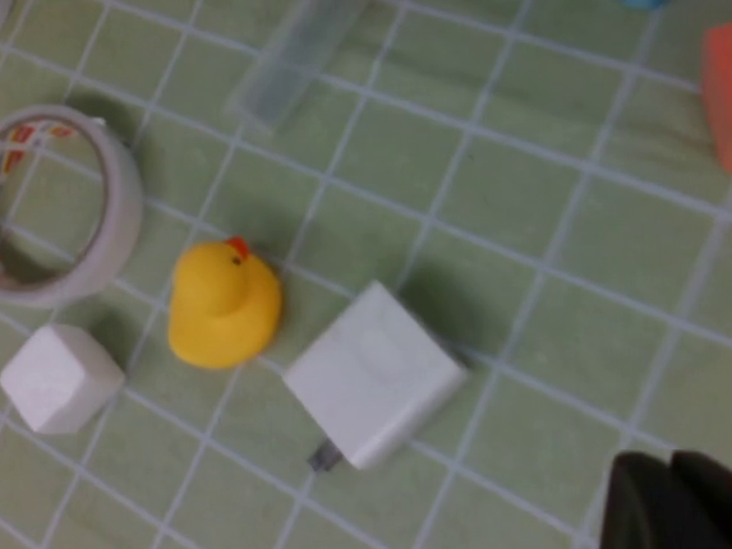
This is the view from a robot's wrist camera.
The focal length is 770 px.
How far is the spot at pixel <64, 253> from where the picture was taken?
Options: 0.513 m | 0.361 m | 0.254 m
0.361 m
At what distance from the camera does the spot at pixel <222, 307> appear?
Options: 0.146 m | 0.297 m
0.297 m
Can you tell how far the spot at pixel <507, 284> is from the camera?
Options: 0.298 m | 0.149 m
0.298 m
